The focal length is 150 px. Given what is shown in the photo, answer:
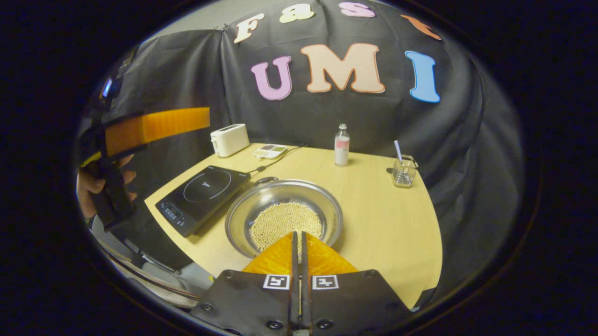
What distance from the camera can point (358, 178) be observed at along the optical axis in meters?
0.540

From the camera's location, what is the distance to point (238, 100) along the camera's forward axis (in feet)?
2.733

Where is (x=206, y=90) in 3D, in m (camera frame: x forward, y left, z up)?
(0.669, 0.594, 0.588)

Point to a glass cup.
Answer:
(403, 172)

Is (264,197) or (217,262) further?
(264,197)

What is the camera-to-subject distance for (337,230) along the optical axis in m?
0.286

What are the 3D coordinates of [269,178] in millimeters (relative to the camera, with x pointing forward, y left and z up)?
(526, 111, -24)

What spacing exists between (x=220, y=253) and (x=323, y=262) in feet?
1.047

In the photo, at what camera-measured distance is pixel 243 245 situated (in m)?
0.275

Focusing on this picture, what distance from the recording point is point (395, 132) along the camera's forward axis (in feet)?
1.975

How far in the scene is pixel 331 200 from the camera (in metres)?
0.359

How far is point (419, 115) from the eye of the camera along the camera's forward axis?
0.490m

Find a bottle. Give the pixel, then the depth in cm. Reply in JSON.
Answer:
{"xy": [342, 145], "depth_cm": 58.2}

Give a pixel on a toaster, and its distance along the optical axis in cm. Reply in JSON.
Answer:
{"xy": [230, 139], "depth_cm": 72.0}

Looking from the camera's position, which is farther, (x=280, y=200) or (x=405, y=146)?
(x=405, y=146)

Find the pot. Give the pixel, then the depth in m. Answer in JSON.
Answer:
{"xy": [283, 217], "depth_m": 0.384}

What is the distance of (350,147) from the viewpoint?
75.4 cm

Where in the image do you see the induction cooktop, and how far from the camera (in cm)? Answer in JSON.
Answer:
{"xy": [203, 191], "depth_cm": 41.1}

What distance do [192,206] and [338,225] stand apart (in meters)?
0.406

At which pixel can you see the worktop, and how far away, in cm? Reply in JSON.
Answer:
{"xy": [383, 219], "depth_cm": 35.7}

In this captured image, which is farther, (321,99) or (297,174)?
(321,99)

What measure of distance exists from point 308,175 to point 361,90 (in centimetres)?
51.1

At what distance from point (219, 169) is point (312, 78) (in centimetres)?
64.4
